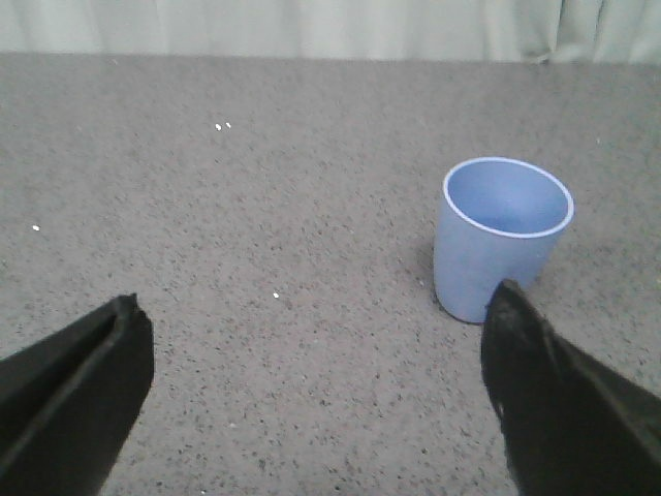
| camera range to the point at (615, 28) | 67.0 centimeters |
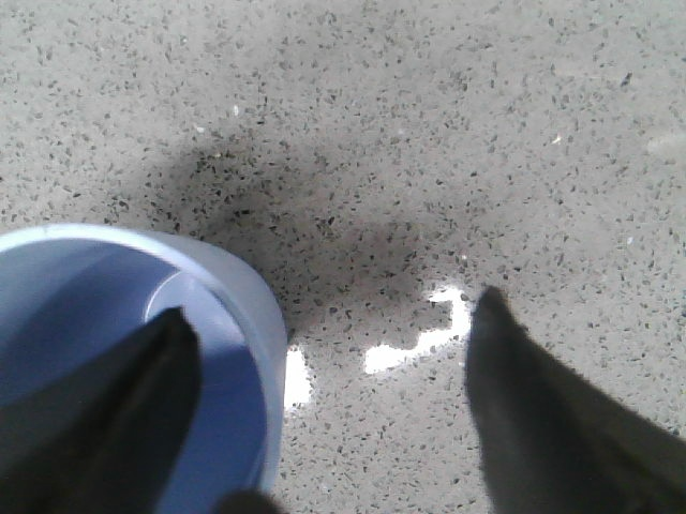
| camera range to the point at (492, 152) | 20.6 centimeters |
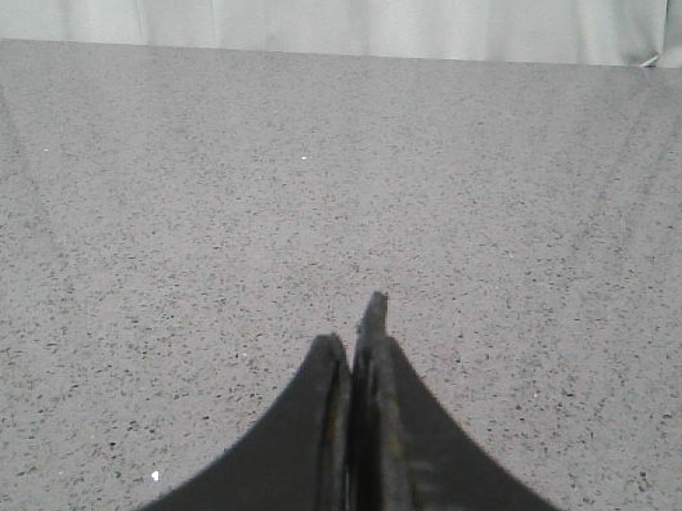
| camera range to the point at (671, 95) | 66.2 centimeters |
